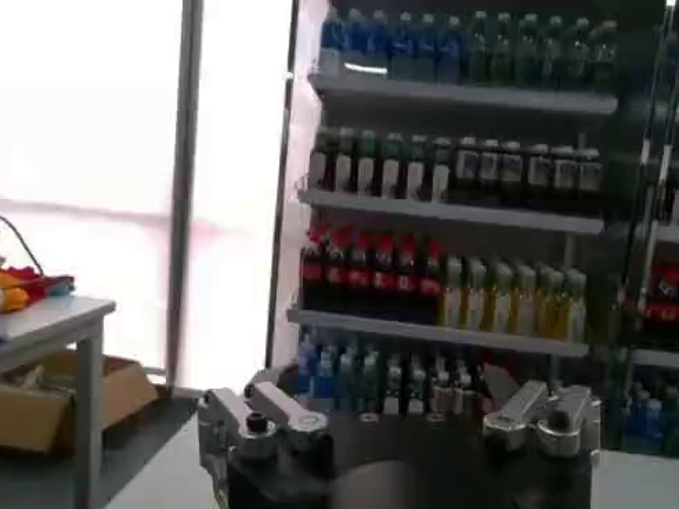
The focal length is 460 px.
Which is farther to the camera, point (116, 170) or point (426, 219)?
point (116, 170)

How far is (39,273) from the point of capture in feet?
3.741

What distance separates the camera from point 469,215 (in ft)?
4.208

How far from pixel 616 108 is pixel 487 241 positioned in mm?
583

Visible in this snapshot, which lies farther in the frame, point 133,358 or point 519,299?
point 133,358

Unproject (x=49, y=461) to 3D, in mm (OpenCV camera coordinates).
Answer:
(-1091, 779, 1764)

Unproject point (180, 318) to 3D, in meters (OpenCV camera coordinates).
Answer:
(-0.724, 0.294, 2.127)

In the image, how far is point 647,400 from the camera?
128.6 centimetres

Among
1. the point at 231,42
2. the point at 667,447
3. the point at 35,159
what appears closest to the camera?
the point at 667,447

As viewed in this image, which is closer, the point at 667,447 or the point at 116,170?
the point at 667,447

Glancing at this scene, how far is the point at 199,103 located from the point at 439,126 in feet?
3.576

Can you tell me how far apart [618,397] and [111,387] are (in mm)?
1826

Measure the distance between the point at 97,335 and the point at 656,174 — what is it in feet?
4.577

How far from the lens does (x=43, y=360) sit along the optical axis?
7.199ft

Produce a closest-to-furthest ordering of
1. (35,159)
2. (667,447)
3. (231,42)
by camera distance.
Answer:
1. (667,447)
2. (231,42)
3. (35,159)

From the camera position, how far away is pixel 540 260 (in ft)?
5.324

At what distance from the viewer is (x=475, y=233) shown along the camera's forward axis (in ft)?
5.366

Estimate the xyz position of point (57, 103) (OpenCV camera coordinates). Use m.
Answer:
(-1.301, -0.700, 2.186)

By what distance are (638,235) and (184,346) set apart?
188.8 centimetres

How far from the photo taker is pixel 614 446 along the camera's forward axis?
1.193m

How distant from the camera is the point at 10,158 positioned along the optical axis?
225.0 cm

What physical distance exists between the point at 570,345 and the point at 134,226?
74.58 inches

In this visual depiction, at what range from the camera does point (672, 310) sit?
1.242 metres
